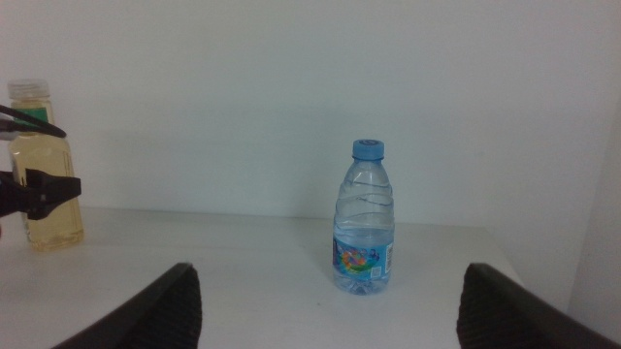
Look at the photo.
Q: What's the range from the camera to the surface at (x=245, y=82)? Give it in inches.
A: 24.5 inches
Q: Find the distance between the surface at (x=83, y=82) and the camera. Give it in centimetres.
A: 64.2 centimetres
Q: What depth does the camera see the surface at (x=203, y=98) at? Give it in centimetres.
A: 63.4 centimetres
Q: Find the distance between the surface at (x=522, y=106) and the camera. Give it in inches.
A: 23.6 inches
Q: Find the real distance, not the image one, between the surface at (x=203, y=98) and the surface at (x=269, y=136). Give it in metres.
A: 0.109 metres
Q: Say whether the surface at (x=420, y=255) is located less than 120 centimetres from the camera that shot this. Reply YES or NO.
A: YES
